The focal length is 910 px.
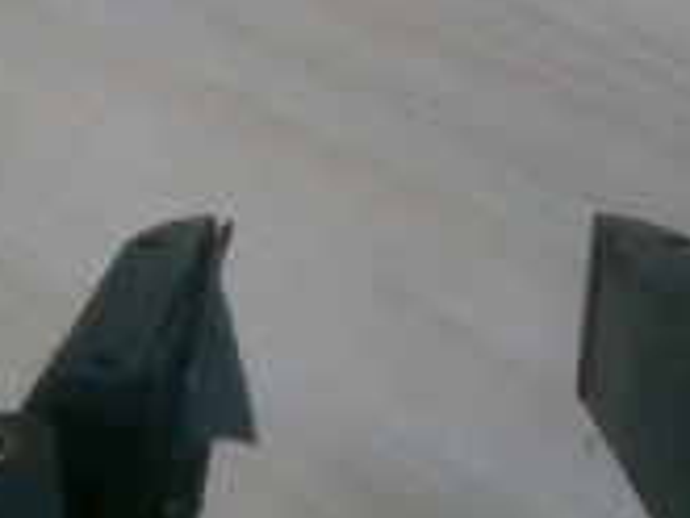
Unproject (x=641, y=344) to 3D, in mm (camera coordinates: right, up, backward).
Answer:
(29, -8, -90)

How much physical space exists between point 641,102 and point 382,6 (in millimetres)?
58

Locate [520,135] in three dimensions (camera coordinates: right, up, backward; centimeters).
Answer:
(3.5, 2.5, -18.2)

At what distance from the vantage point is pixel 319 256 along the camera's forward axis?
176mm

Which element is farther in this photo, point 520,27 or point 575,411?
point 520,27

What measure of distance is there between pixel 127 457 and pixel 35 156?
0.437 feet

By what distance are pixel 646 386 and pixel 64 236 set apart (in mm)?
127

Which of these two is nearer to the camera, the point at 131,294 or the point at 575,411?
the point at 131,294

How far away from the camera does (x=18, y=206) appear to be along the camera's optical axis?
18.5cm

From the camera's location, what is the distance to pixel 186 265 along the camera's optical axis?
9.1cm

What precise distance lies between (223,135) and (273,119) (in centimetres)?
1.1

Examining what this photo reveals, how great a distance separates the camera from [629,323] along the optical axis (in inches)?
3.66

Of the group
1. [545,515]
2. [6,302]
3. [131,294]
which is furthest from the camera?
[6,302]

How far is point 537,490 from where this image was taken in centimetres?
15.7

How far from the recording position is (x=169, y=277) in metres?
0.089

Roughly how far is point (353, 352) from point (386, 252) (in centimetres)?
2.1

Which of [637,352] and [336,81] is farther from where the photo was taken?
[336,81]

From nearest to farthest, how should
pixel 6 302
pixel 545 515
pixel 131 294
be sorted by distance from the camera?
1. pixel 131 294
2. pixel 545 515
3. pixel 6 302

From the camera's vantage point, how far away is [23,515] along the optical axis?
0.061 meters

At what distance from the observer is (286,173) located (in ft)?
0.602

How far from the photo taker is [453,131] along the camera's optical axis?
0.184m

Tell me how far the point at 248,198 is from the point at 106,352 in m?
0.109

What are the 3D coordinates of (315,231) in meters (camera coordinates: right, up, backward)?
(-0.006, 0.005, -0.178)
